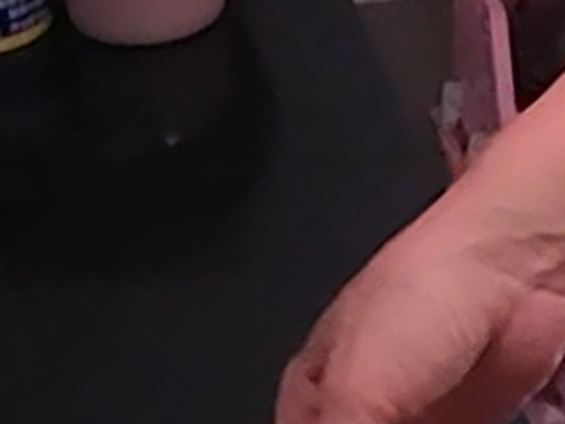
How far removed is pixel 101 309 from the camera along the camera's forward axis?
4.517 ft

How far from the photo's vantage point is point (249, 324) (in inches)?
58.67

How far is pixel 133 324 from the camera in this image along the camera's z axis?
55.74 inches

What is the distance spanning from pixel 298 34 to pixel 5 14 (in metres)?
0.43

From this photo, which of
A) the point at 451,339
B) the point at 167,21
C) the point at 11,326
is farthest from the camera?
the point at 11,326

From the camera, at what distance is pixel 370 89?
1441 millimetres

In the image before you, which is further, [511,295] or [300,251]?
[300,251]

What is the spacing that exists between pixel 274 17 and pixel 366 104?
0.609 ft

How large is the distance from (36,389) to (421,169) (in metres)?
0.54

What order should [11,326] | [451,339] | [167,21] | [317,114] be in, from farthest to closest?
[317,114] → [11,326] → [167,21] → [451,339]

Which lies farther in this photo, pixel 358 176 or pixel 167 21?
pixel 358 176

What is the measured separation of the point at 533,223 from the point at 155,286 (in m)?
1.05

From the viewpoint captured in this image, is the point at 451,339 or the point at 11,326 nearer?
the point at 451,339

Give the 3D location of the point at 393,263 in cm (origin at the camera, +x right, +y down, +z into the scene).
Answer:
(3.4, 1.6, 38.7)

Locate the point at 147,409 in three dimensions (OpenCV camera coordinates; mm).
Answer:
(-161, 235, 1442)

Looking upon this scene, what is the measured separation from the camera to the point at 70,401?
136.5cm

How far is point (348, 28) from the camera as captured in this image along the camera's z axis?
54.96 inches

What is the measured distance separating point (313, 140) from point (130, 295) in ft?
0.92

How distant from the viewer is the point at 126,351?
1407 millimetres

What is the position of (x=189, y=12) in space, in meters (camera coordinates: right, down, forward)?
(-0.078, -0.169, 1.021)

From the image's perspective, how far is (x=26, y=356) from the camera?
1.29 meters

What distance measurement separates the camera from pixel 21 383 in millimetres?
1300

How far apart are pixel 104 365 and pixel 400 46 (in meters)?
0.51
